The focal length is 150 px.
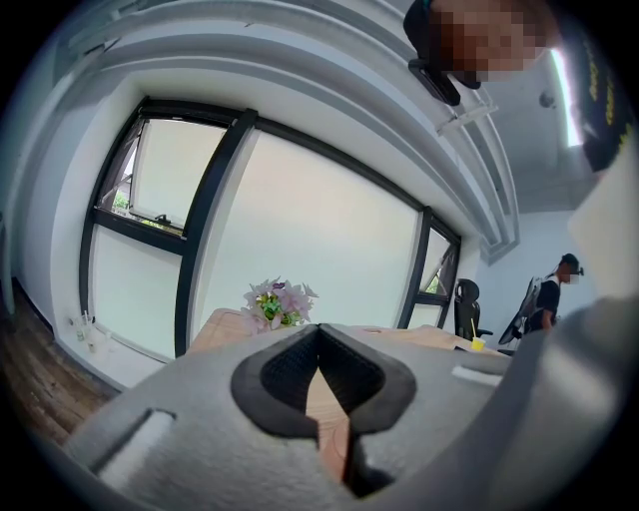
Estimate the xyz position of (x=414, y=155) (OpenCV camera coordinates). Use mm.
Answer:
(642, -670, 821)

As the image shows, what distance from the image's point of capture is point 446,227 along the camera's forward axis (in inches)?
56.19

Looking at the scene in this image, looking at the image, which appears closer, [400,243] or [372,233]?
[372,233]

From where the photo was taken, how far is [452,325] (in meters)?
1.418

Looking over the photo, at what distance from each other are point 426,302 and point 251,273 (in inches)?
65.71

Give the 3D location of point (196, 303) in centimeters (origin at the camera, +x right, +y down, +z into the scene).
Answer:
(-71.8, 29.2, 70.8)

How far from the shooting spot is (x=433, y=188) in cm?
95.5

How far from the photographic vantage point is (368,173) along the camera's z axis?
1.015m

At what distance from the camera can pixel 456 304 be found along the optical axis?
0.996 meters

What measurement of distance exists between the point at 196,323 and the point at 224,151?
39.46 inches

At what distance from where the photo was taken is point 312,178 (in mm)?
925

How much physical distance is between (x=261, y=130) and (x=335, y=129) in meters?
0.481

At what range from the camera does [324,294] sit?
99.6 centimetres

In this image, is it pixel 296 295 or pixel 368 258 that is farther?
pixel 368 258

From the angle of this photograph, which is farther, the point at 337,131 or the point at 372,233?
the point at 372,233

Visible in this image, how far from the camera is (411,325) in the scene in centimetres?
135.4

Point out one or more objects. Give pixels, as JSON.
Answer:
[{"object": "person", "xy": [555, 290]}, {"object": "office chair", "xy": [467, 305]}]

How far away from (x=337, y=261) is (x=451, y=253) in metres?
1.732
